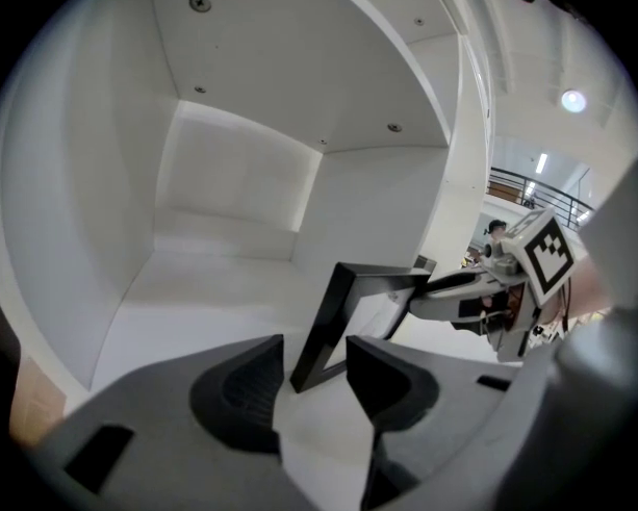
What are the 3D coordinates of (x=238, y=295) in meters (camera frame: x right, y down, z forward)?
(-0.098, 0.048, 0.178)

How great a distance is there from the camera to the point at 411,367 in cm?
5.1

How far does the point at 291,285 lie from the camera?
243 millimetres

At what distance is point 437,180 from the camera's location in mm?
125

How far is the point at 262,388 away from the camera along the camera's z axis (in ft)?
0.209

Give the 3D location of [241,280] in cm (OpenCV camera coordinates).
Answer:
(-10.9, 3.5, 20.9)

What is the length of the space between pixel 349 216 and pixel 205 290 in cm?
20.9

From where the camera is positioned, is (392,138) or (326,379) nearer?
(326,379)

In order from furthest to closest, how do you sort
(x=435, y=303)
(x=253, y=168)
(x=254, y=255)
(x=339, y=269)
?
1. (x=254, y=255)
2. (x=253, y=168)
3. (x=435, y=303)
4. (x=339, y=269)

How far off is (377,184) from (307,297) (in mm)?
181

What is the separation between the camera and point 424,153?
0.133 m

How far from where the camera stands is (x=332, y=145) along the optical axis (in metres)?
0.224

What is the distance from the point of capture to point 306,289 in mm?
245

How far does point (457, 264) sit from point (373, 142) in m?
0.733

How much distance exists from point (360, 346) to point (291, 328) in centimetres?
9.6

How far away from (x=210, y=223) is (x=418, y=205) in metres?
0.299

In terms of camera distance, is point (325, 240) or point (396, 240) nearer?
point (396, 240)

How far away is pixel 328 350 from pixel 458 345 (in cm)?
32.4

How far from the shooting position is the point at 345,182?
0.738ft

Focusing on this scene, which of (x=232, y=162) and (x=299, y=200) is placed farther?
(x=299, y=200)

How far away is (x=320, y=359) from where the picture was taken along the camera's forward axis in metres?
0.089

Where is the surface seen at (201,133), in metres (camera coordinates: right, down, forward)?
(-0.185, -0.193, 0.177)

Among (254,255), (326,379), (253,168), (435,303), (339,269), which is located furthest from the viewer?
(254,255)
